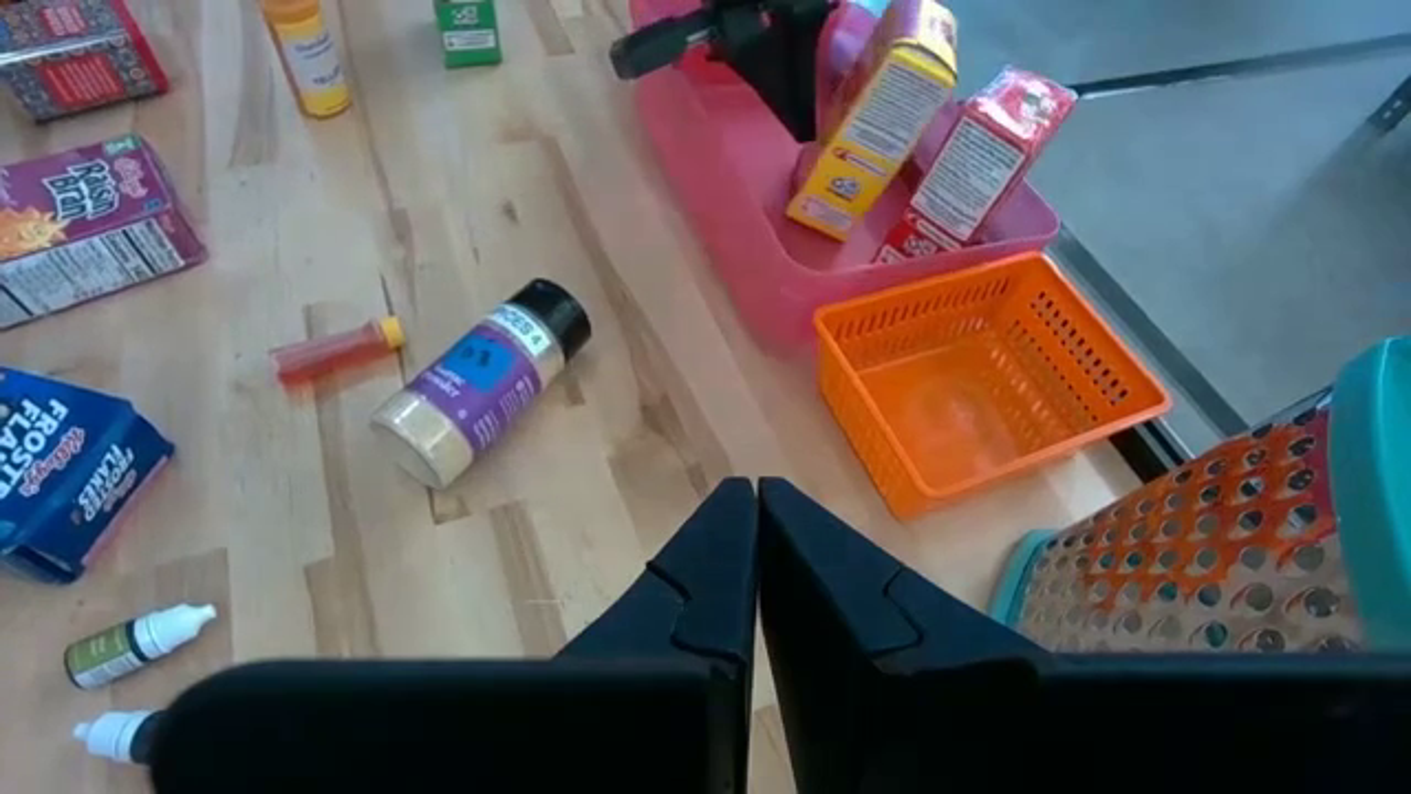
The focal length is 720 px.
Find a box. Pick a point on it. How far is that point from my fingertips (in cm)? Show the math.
Where the fingertips would meet: at (768, 516), depth: about 10.9 cm
Box: at (95, 228), depth: about 36.4 cm
Ahead = object depth - fingertip depth = 36.4 - 10.9 = 25.5 cm
Right of the fingertips: about -32.1 cm
Down from the fingertips: about -10.4 cm
Distance = sqrt(ahead^2 + right^2 + down^2) = sqrt(25.5^2 + (-32.1)^2 + (-10.4)^2) = 42.3 cm
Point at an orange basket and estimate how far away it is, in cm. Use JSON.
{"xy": [982, 376], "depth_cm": 42.3}
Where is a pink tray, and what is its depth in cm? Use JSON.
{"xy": [752, 243], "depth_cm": 38.0}
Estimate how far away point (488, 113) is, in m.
0.510
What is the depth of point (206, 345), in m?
0.377
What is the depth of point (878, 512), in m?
0.365
